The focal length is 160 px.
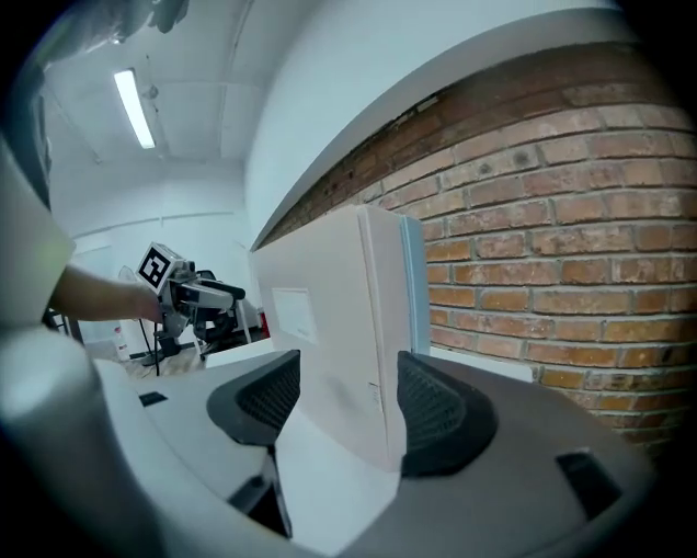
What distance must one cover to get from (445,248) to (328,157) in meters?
0.524

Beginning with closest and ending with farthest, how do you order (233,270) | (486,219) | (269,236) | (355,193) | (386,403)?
1. (386,403)
2. (486,219)
3. (355,193)
4. (269,236)
5. (233,270)

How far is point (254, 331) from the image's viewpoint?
264.5 centimetres

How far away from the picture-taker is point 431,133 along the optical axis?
0.330m

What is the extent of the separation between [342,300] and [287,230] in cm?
129.3

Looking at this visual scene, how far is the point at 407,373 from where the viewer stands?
7.9 cm

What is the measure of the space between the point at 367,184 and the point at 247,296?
9.343 feet

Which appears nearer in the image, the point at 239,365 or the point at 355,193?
the point at 239,365

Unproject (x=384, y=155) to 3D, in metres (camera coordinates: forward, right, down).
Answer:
(0.463, 0.119, -0.410)

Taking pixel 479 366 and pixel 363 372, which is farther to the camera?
pixel 479 366

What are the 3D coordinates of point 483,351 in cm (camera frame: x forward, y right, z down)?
(33.4, 34.2, 18.6)

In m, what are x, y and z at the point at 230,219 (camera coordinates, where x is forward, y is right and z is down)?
(2.401, -2.031, -1.005)

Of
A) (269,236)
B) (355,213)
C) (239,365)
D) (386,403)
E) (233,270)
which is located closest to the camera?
(239,365)

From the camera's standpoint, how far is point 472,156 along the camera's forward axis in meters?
0.275

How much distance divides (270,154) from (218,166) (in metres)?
2.333

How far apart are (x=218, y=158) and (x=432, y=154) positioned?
11.885 ft

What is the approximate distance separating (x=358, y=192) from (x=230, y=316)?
217.7 cm

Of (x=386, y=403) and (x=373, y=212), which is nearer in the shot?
(x=373, y=212)

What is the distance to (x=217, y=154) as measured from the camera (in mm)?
2024

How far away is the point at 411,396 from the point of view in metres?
0.074

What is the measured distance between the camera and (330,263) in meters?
0.136

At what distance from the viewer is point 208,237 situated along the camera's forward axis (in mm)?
2217

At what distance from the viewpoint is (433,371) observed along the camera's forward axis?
6.5cm
